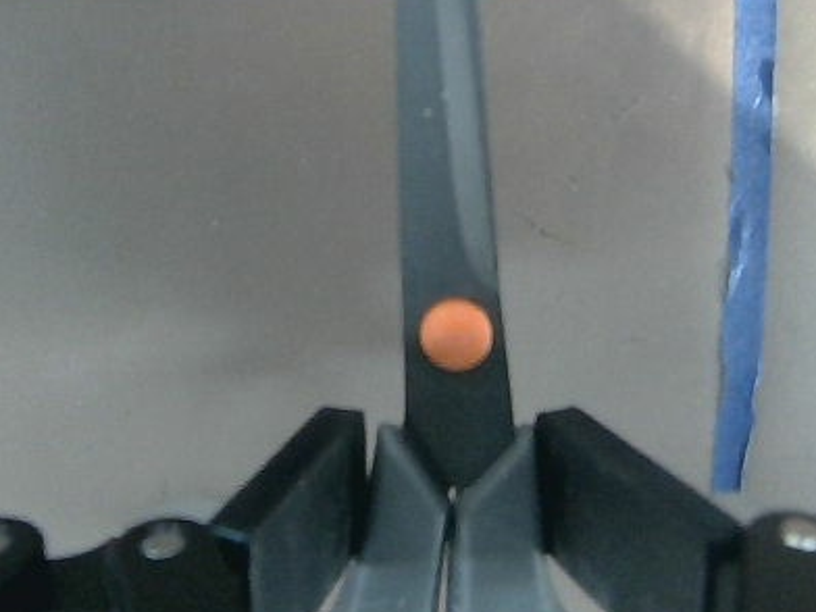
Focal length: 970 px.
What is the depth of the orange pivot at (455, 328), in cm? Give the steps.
Physical size ~ 1.1 cm
Edges: (455, 298), (455, 373)
Apparent size = 373 - 298 = 75 px
Depth = focal length * physical size / apparent size = 970 * 1.1 / 75 = 14.2 cm
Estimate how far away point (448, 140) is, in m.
0.15
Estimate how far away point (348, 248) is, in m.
0.25
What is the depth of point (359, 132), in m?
0.24
